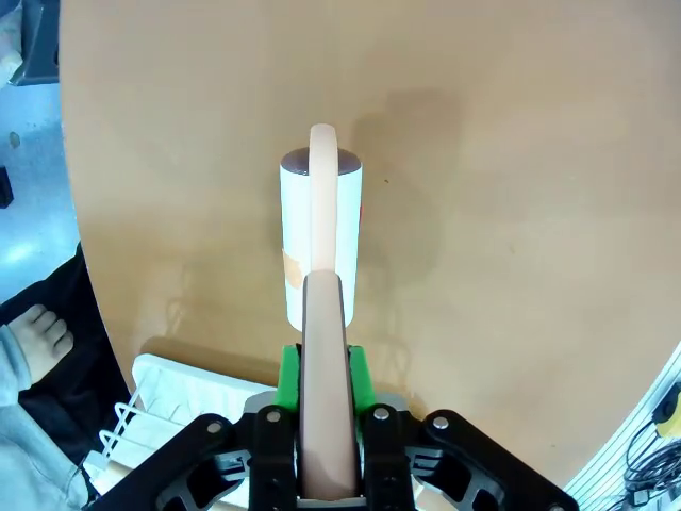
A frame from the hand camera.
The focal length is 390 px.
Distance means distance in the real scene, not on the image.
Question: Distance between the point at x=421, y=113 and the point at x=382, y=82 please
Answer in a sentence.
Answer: It's about 3.1 cm.

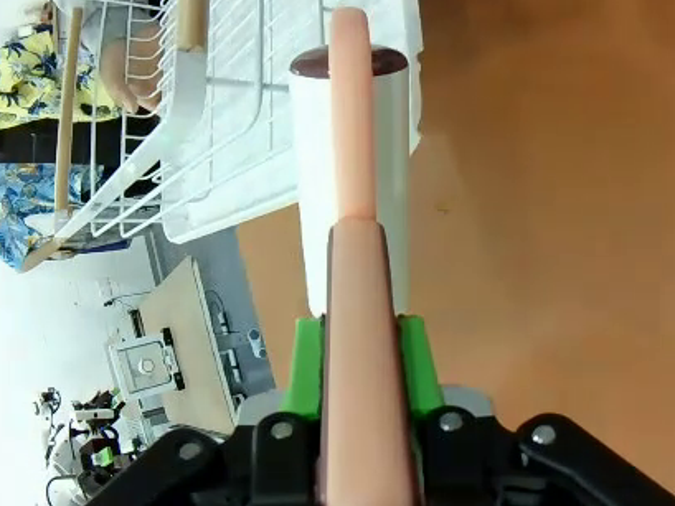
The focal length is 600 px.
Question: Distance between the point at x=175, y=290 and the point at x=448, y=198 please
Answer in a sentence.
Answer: It's about 173.1 cm.

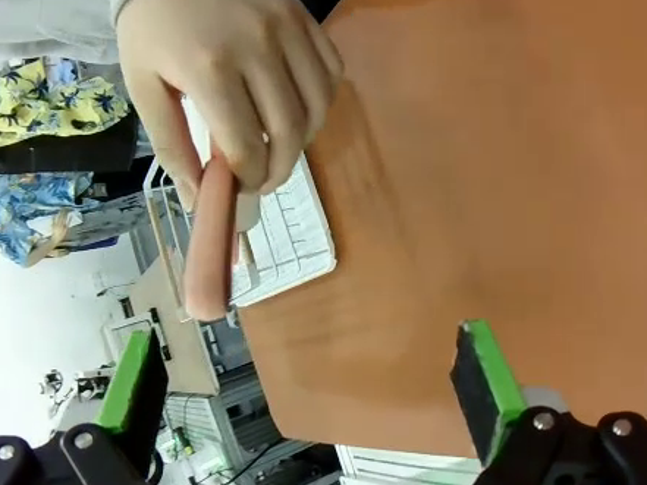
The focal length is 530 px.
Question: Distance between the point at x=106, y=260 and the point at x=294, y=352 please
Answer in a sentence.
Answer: It's about 449.0 cm.

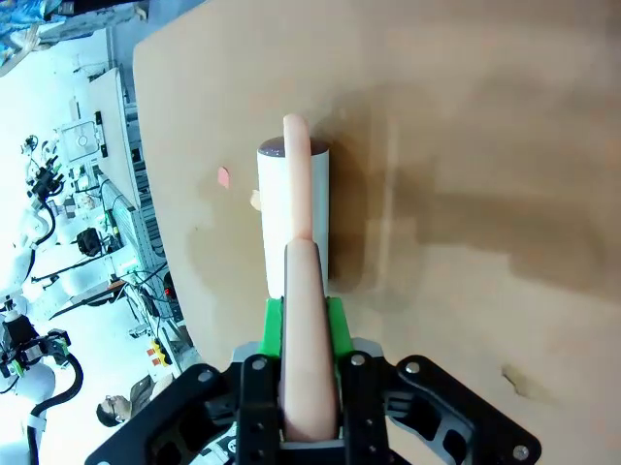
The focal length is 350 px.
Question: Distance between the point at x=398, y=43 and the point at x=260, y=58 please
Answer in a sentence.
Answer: It's about 11.8 cm.

